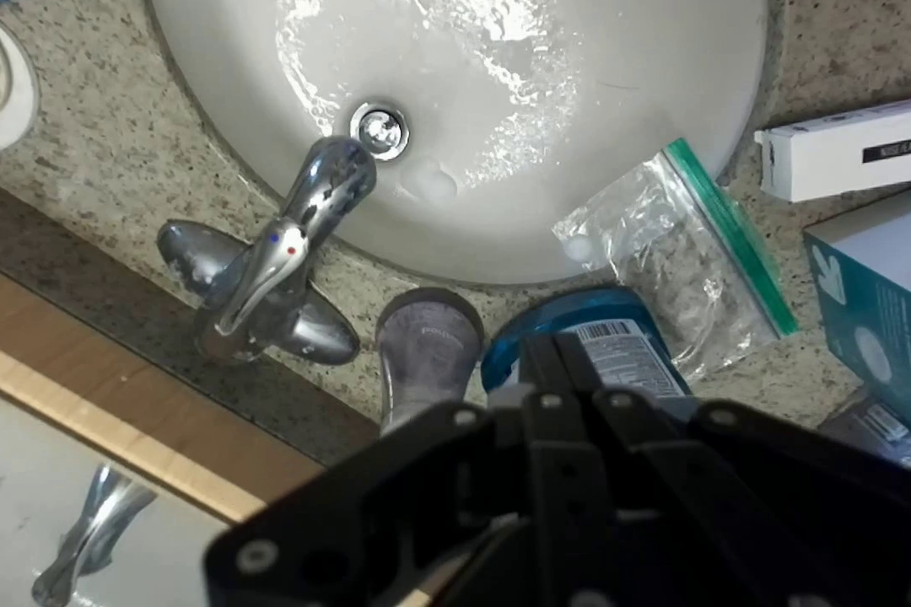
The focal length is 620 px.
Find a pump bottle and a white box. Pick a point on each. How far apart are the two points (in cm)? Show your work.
Pump bottle: pixel (431, 354), depth ≈ 39.6 cm
White box: pixel (860, 147), depth ≈ 36.3 cm
Gap in the image plane ≈ 28.0 cm
Depth gap = 39.6 − 36.3 = 3.3 cm
Straight-line distance = √(gap in the image plane² + depth gap²) = √(28.0² + 3.3²) = 28.2 cm
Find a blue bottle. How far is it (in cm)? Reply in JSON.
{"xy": [632, 357], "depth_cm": 34.2}
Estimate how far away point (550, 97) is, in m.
0.404
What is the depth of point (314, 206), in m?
0.343
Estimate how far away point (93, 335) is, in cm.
36.9
